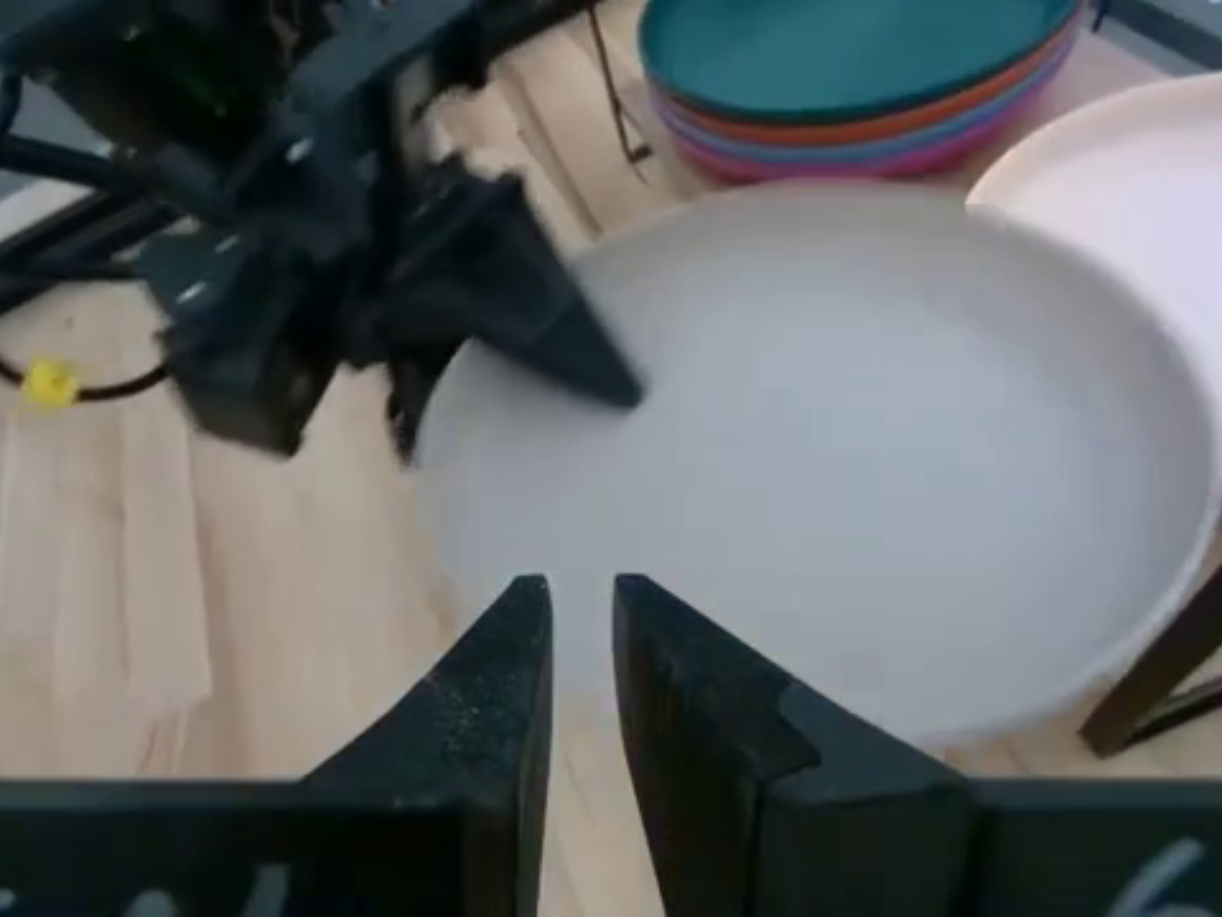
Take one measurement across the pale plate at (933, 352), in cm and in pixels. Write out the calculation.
Actual span ≈ 19.7 cm
Opposite edges: (426, 418), (1217, 494)
Apparent span = √((1217 − 426)² + (494 − 418)²) = 795 px
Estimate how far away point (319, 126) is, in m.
0.206
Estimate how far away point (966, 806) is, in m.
0.038
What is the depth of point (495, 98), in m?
0.619
